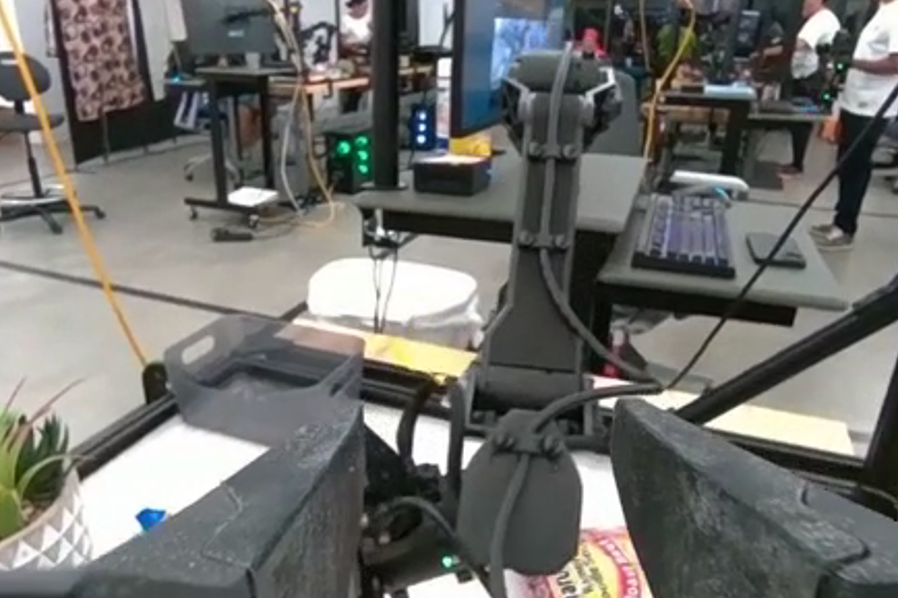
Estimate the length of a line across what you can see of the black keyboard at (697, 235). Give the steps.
Actual span: about 15.1 cm
Endpoints: (639, 229), (730, 239)
Span in the image = sqrt((730 - 639)^2 + (239 - 229)^2) = 92 px
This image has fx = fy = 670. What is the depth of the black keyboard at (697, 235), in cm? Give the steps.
Distance from the camera = focal length * actual span / span in the image = 670 * 15.1 / 92 = 110.0 cm
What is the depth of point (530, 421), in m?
0.335
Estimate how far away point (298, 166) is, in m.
4.697
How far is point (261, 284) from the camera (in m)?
3.366
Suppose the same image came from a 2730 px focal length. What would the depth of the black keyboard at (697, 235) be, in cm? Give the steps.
Distance from the camera = focal length * actual span / span in the image = 2730 * 15.1 / 92 = 448.1 cm
